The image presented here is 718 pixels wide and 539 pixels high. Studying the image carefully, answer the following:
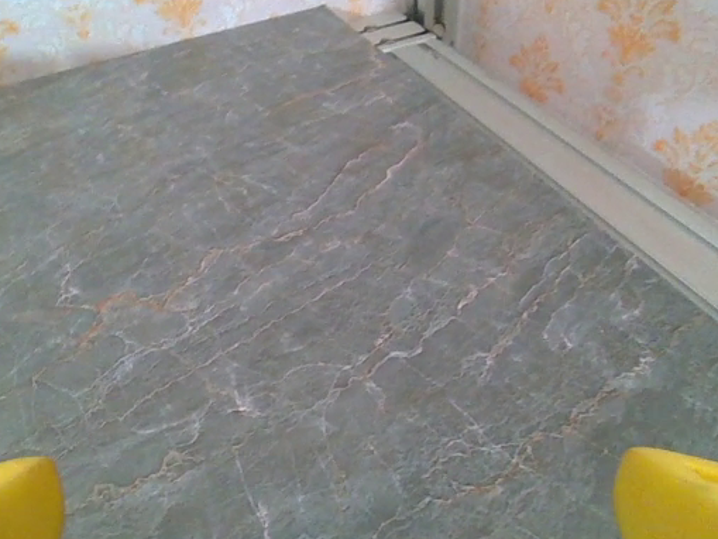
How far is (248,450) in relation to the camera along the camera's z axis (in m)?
0.176

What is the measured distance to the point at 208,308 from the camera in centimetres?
22.1

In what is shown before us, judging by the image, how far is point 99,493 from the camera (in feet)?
0.549

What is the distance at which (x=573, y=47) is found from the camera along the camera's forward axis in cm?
37.2

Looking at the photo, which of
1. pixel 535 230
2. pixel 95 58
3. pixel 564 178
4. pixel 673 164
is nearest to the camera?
pixel 535 230

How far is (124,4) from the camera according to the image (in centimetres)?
39.0

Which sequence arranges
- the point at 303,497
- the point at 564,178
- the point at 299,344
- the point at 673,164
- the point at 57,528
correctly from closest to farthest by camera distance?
1. the point at 57,528
2. the point at 303,497
3. the point at 299,344
4. the point at 564,178
5. the point at 673,164

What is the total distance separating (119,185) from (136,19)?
185 millimetres

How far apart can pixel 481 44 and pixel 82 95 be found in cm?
31.4

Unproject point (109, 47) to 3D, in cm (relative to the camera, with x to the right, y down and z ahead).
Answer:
(-18.7, -16.6, 40.2)

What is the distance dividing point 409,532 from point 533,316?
0.308ft

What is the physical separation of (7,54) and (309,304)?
32.2 cm

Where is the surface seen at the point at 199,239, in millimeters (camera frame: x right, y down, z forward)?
(-74, -14, 252)

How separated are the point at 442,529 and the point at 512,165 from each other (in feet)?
0.607

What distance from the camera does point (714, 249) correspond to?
25.9 cm

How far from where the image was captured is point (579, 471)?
0.550 ft

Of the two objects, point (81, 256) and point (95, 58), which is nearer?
point (81, 256)

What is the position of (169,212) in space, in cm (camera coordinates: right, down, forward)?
(-9.3, -2.8, 26.7)

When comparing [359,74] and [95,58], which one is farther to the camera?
[95,58]

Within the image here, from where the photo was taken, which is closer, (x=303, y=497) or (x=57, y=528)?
(x=57, y=528)

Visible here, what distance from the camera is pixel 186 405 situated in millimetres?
189

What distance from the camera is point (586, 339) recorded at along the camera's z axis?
0.665 feet

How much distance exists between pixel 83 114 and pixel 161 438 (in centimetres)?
25.1
